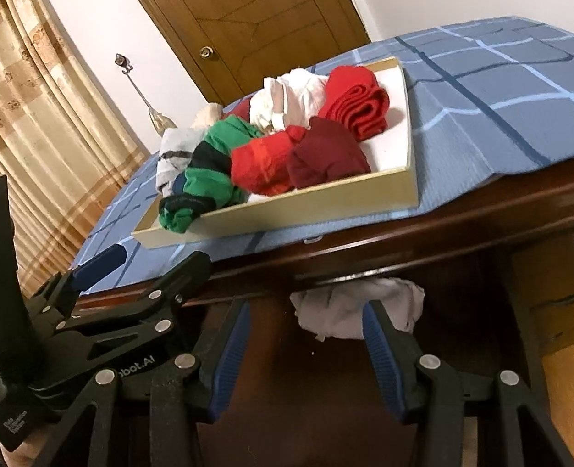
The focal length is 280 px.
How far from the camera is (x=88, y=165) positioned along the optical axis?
4.074 ft

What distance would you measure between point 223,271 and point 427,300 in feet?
0.666

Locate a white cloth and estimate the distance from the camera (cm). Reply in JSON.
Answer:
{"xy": [352, 308], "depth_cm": 28.2}

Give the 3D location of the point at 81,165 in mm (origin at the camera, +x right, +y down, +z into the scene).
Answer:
(-1145, -369, 1225)

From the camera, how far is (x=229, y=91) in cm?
128.0

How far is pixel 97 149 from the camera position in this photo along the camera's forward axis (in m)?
1.157

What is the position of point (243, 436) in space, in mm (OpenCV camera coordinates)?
(-52, 226, 255)

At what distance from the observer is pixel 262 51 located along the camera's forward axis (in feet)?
3.862

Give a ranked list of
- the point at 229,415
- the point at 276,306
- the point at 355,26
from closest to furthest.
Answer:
the point at 229,415, the point at 276,306, the point at 355,26

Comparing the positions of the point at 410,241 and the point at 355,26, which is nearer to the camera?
the point at 410,241

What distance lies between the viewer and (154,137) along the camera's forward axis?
4.408ft

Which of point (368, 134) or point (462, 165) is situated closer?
point (462, 165)

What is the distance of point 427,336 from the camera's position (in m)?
0.234

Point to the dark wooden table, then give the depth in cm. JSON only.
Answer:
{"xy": [462, 221], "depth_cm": 14.2}

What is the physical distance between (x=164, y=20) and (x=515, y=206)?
1520 mm

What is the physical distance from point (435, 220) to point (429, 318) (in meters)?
0.144

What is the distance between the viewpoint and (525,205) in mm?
123

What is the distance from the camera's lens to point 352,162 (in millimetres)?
164

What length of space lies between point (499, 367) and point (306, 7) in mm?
1516
